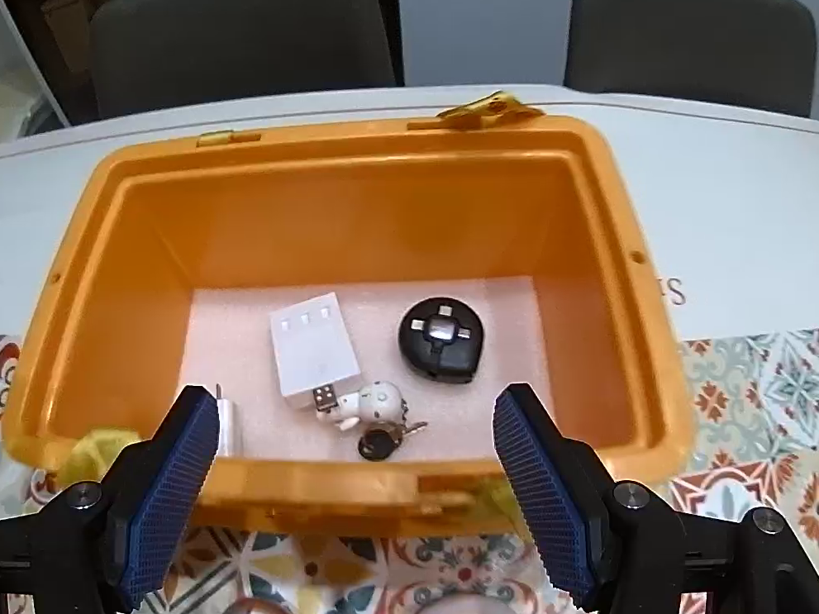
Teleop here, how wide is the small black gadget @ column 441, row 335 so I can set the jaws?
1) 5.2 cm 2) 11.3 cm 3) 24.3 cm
1) 5.2 cm
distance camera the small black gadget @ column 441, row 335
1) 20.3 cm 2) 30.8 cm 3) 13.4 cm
2) 30.8 cm
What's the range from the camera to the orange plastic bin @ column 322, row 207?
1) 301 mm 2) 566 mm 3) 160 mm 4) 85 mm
1) 301 mm
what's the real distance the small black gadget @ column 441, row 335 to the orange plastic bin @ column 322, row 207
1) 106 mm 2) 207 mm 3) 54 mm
1) 106 mm
